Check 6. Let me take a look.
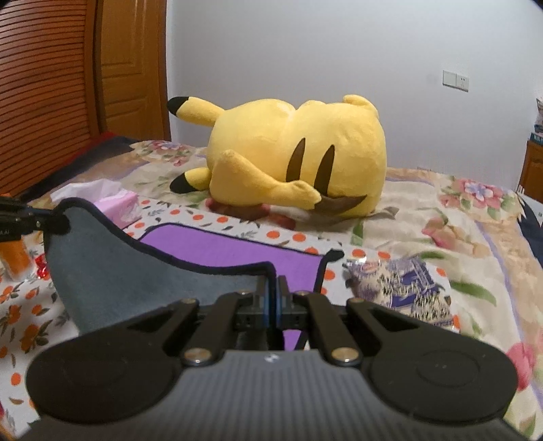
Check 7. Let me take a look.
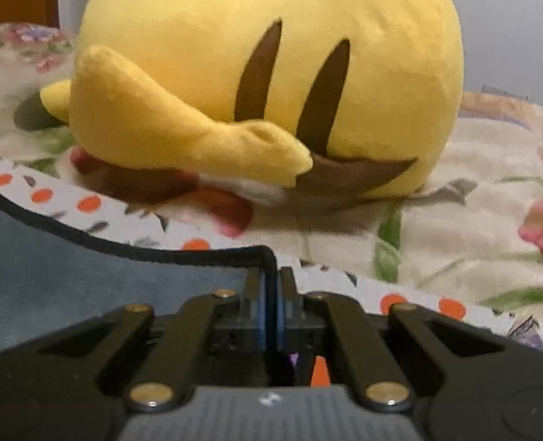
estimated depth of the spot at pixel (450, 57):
0.27 m
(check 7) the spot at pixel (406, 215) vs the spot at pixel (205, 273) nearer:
the spot at pixel (205, 273)
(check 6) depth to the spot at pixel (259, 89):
1.45 m
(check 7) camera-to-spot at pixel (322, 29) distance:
0.27 m
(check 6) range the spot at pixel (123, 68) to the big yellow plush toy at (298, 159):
1.56 m
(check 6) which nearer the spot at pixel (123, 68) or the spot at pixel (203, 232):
the spot at pixel (203, 232)
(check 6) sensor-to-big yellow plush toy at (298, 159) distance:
0.45 m
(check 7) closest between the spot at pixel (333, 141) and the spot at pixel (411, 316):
the spot at pixel (411, 316)
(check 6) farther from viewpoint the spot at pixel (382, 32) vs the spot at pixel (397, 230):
the spot at pixel (382, 32)
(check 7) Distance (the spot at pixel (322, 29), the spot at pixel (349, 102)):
0.06 m
